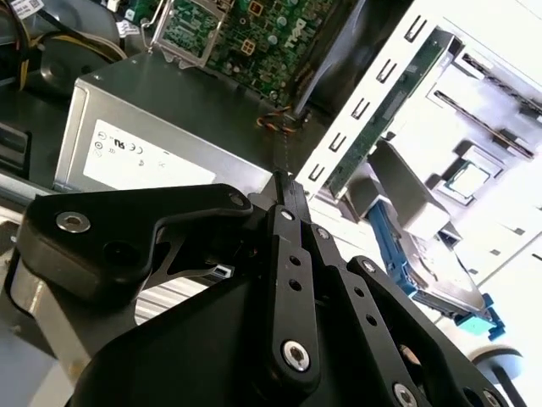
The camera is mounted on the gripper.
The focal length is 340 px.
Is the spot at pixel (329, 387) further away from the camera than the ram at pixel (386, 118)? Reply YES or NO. NO
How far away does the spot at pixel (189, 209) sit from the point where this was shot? The spot at pixel (189, 209) has a depth from the camera of 9.5 cm.
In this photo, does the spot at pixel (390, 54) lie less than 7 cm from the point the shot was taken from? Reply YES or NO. NO
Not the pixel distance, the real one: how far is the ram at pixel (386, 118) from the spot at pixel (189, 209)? Straight-line distance, the ram at pixel (386, 118) to the spot at pixel (189, 209): 23.3 cm.
